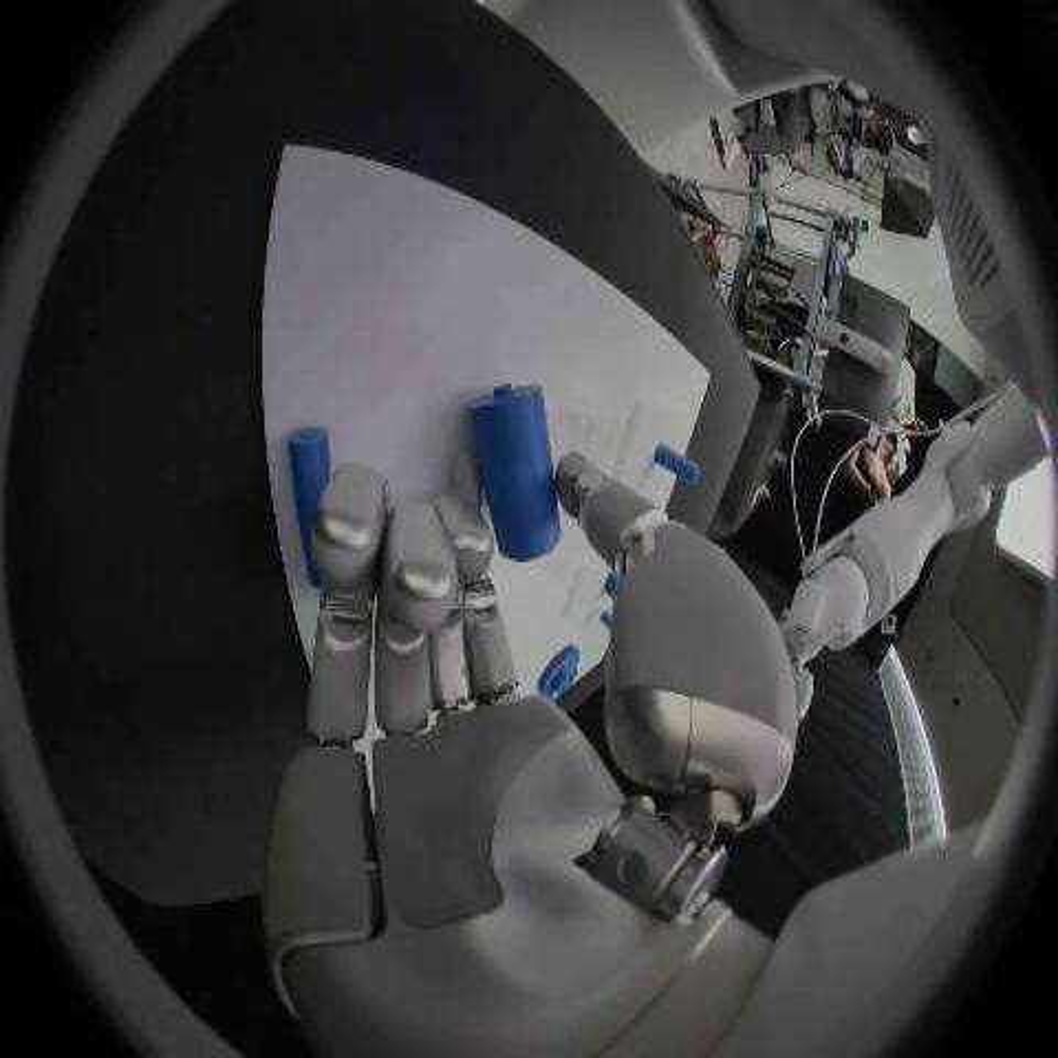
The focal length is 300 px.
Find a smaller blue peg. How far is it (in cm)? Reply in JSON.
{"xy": [309, 474], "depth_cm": 8.2}
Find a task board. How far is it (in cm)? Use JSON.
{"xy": [397, 311], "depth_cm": 9.3}
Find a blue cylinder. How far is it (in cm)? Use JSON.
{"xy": [519, 466], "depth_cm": 12.3}
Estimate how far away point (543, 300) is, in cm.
12.8
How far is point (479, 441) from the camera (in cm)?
12.6
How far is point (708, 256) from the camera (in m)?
1.04
